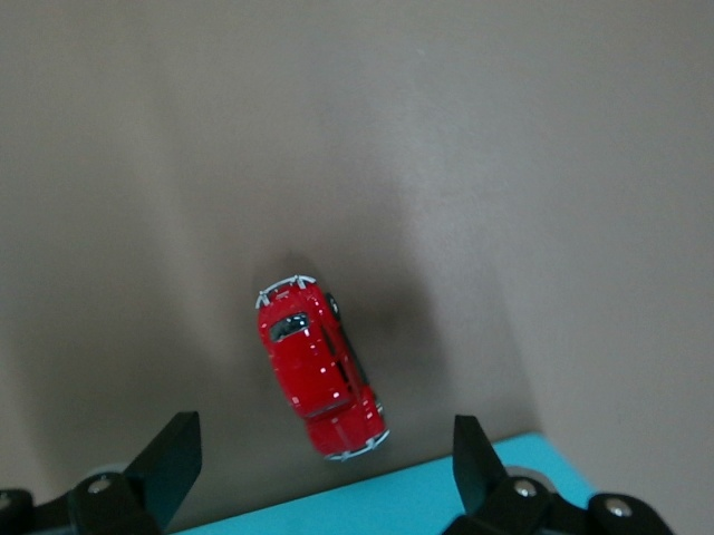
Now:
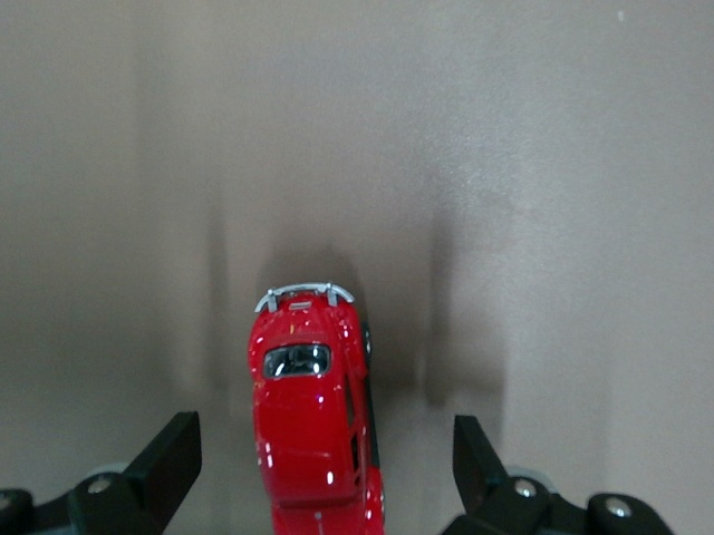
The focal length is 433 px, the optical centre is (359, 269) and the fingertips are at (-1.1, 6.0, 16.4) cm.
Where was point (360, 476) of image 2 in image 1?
[351, 385]
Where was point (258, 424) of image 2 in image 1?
[278, 369]
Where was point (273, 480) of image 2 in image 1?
[298, 405]
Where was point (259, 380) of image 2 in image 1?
[270, 347]
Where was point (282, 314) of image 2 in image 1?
[273, 304]
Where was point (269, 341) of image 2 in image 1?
[269, 322]
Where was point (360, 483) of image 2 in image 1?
[353, 390]
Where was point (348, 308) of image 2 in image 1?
[313, 286]
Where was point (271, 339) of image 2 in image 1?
[270, 321]
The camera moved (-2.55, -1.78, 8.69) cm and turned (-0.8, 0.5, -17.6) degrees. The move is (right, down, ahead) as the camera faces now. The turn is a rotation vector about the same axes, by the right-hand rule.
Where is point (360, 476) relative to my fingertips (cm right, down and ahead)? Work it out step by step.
Match in image 1: (351, 385)
Lens distortion: small
With the camera's turn undone = (351, 385) rotated by (0.8, -0.5, 17.6) degrees = (314, 370)
Disparity in y = 370 - 476 = -106 px
Pixels from centre = 370 - 269 = 101 px
Depth = (focal length * move down - pixels from centre * move ahead) / disparity = (433 * (-1.78) - 101 * 8.69) / (-106) = (-770.74 - 877.69) / (-106) = -1648.43 / (-106) = 15.6 cm
Right of the camera = (x - centre x) * depth / focal length = (360 - 359) * 15.6 / 433 = 0.0 cm
Down from the camera = (y - centre y) * depth / focal length = (476 - 269) * 15.6 / 433 = 7.5 cm
Offset = (right, down, depth) - fingertips = (0.0, 7.5, 15.6) - (-1.1, 6.0, 16.4) = (1.1, 1.5, -0.8) cm
Between the fingers? maybe
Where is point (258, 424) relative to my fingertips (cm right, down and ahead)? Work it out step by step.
Match in image 1: (278, 369)
Lens distortion: small
With the camera's turn undone = (278, 369) rotated by (0.8, -0.5, 17.6) degrees = (249, 333)
Disparity in y = 333 - 424 = -91 px
Pixels from centre = 333 - 269 = 64 px
Depth = (focal length * move down - pixels from centre * move ahead) / disparity = (433 * (-1.78) - 64 * 8.69) / (-91) = (-770.74 - 556.16) / (-91) = -1326.9 / (-91) = 14.6 cm
Right of the camera = (x - centre x) * depth / focal length = (258 - 359) * 14.6 / 433 = -3.4 cm
Down from the camera = (y - centre y) * depth / focal length = (424 - 269) * 14.6 / 433 = 5.2 cm
Offset = (right, down, depth) - fingertips = (-3.4, 5.2, 14.6) - (-1.1, 6.0, 16.4) = (-2.3, -0.8, -1.8) cm
Between the fingers? maybe
